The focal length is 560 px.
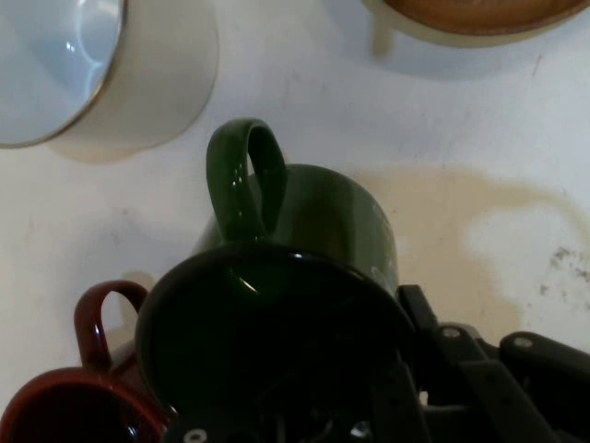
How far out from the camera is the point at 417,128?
10.83 inches

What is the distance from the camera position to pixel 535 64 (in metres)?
0.26

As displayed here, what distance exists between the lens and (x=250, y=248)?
13.4cm

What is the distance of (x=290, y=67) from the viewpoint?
29.1 cm

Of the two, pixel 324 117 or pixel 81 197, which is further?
pixel 81 197

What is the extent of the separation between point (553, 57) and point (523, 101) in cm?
2.3

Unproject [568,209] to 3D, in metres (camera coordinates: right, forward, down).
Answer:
(0.125, 0.259, -0.005)

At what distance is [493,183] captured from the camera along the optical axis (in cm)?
26.7

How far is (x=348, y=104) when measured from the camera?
284mm

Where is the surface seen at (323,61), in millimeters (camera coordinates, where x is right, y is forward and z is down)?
(14, 286, -82)

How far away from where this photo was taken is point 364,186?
28.5 cm

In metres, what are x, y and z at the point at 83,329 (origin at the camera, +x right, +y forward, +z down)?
(-0.098, 0.259, 0.050)

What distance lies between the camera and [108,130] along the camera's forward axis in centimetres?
24.5

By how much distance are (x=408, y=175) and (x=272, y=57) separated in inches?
3.72

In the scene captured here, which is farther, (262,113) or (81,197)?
(81,197)

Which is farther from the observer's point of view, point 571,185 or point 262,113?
point 262,113

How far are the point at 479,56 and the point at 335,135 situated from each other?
0.254ft

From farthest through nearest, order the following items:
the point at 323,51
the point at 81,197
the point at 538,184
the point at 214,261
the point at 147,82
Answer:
1. the point at 81,197
2. the point at 323,51
3. the point at 538,184
4. the point at 147,82
5. the point at 214,261

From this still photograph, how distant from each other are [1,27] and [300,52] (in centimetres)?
14.8

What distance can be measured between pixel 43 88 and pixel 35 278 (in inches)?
4.64

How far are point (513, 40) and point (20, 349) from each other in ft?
1.08

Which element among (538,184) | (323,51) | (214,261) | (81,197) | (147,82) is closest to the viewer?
(214,261)

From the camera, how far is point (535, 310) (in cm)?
26.6
